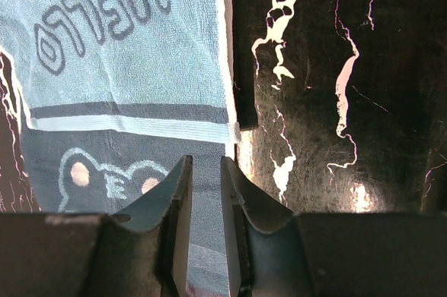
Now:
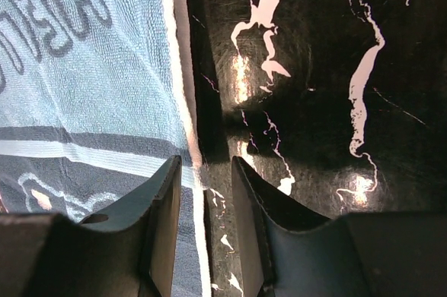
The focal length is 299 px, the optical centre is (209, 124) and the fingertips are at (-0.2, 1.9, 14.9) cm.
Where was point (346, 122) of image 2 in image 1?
[333, 111]
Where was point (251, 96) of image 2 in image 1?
[265, 93]
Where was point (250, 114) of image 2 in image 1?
[263, 106]
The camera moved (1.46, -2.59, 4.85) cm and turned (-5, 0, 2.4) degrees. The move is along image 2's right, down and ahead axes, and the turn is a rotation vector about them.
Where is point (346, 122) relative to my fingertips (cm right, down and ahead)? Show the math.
Match in image 1: (333, 111)
Lens distortion: small
Corrected for the turn = (333, 111) rotated by (5, 0, -2.4) degrees = (333, 79)
Shift in y = 79 - 122 = -43 px
Pixels from centre = 79 - 124 = -45 px
Depth = (focal length * move down - pixels from centre * move ahead) / shift = (299 * (-2.59) - (-45) * 4.85) / (-43) = (-774.41 - (-218.25)) / (-43) = -556.16 / (-43) = 12.9 cm
Right of the camera = (x - centre x) * depth / focal length = (346 - 209) * 12.9 / 299 = 5.9 cm
Down from the camera = (y - centre y) * depth / focal length = (122 - 124) * 12.9 / 299 = -0.1 cm
From the fingertips = (right, down, depth) - fingertips = (5.9, -0.1, 12.9) - (-0.2, 1.9, 14.9) = (6.1, -2.0, -2.0) cm
Would closing now pinch that exact spot? no
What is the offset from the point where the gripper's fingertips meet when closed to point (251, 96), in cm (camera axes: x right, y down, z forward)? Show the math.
Match in image 1: (265, 93)
Lens distortion: small
Corrected for the turn = (265, 93) rotated by (5, 0, -2.4) degrees = (264, 64)
Shift in y = 64 - 96 = -32 px
Pixels from centre = 64 - 124 = -60 px
Depth = (focal length * move down - pixels from centre * move ahead) / shift = (299 * (-2.59) - (-60) * 4.85) / (-32) = (-774.41 - (-291)) / (-32) = -483.41 / (-32) = 15.1 cm
Right of the camera = (x - centre x) * depth / focal length = (251 - 209) * 15.1 / 299 = 2.1 cm
Down from the camera = (y - centre y) * depth / focal length = (96 - 124) * 15.1 / 299 = -1.4 cm
From the fingertips = (right, down, depth) - fingertips = (2.1, -1.4, 15.1) - (-0.2, 1.9, 14.9) = (2.3, -3.3, 0.2) cm
Would closing now pinch that exact spot? no
